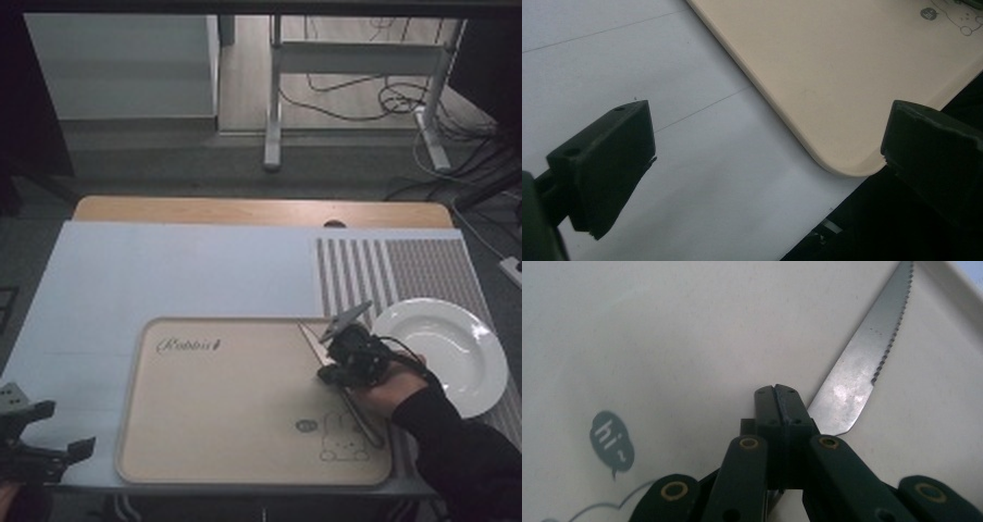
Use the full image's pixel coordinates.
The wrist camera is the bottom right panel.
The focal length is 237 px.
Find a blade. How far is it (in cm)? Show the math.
Position in the image: (859, 375)
Endpoints: (851, 338), (885, 358)
Apparent size = √((885 - 851)² + (358 - 338)²) = 39 px
Real size ≈ 1.9 cm
Distance = focal length · real size / apparent size = 237 · 1.9 / 39 = 11.5 cm
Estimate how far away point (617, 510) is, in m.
0.108
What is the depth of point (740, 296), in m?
0.124
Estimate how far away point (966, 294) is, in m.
0.112
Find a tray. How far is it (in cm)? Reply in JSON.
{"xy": [658, 343], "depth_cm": 12.3}
